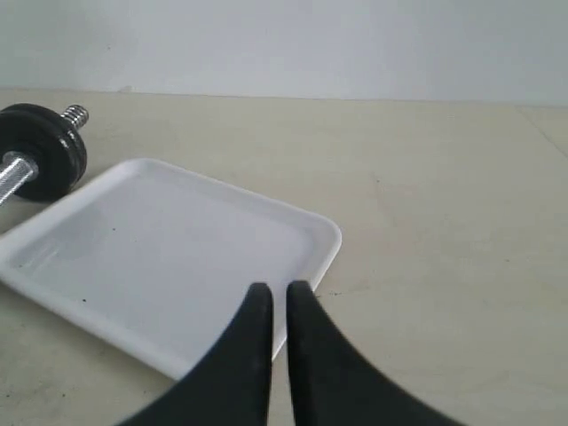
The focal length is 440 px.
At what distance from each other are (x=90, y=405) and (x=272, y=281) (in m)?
0.15

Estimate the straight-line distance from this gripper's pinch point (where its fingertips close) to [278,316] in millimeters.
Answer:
209

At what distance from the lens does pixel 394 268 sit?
0.37 m

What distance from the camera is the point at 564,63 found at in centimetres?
61.9

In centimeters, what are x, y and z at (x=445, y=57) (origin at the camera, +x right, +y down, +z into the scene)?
(22.9, -19.2, 61.7)

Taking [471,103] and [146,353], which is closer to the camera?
[146,353]

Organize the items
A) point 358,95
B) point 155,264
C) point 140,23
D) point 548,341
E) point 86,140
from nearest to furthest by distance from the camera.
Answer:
point 548,341, point 155,264, point 86,140, point 140,23, point 358,95

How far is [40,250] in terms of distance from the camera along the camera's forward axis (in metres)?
0.37

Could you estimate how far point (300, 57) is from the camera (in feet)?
2.04

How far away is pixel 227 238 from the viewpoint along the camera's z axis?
392 millimetres

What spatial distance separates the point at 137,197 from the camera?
44.0 centimetres

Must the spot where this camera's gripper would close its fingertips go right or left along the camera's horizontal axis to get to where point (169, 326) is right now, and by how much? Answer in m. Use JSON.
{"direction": "left", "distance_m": 0.080}

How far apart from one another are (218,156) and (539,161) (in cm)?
37.6

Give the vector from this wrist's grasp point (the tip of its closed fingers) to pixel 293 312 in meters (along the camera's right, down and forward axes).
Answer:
(0.003, -0.005, -0.022)

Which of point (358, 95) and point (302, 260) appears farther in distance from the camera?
point (358, 95)

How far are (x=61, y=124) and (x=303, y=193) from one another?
238 millimetres

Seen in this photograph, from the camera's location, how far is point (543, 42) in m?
0.60

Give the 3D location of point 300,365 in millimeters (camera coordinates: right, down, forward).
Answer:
(3, 31, 80)

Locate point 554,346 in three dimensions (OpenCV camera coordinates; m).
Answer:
(0.189, 0.106, 0.307)

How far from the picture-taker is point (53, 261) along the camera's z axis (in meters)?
0.36

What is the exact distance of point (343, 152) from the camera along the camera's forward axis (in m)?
0.53

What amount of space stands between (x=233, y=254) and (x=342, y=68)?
368mm

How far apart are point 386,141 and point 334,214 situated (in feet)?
0.57

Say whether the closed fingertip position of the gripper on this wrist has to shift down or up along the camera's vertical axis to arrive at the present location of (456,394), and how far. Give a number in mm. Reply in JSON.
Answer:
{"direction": "down", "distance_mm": 93}

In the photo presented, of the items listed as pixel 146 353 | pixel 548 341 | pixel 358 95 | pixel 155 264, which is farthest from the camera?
pixel 358 95

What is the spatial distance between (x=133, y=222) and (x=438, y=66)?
0.47 meters
